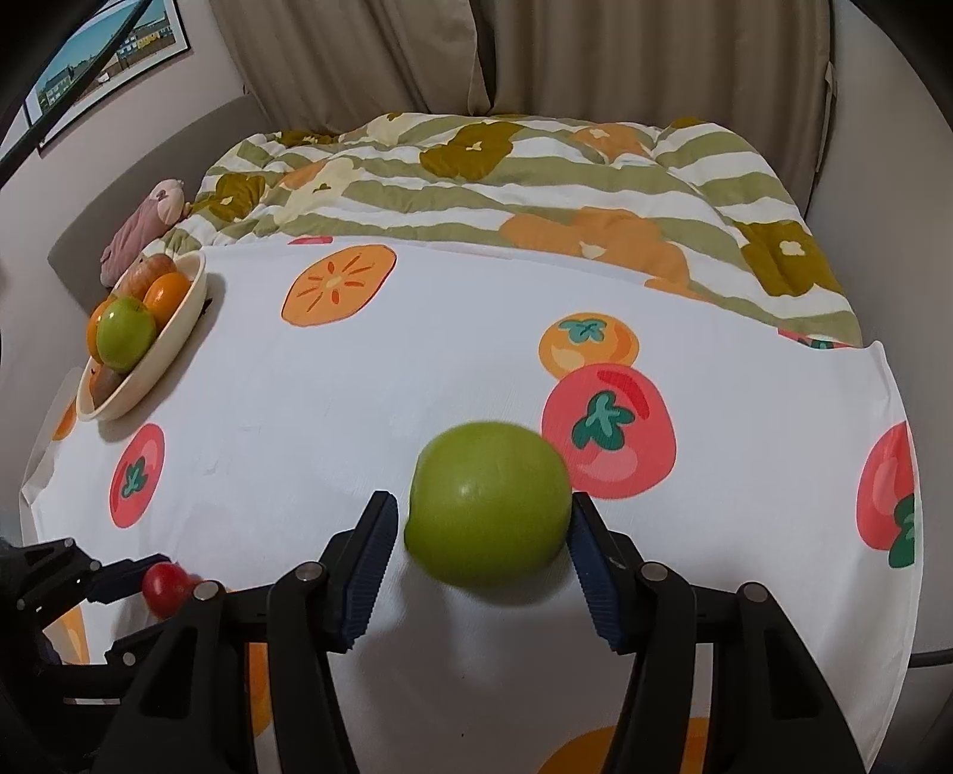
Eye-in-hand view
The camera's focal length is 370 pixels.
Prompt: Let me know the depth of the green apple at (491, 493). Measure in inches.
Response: 3.5

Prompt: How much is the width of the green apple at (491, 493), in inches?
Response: 1.8

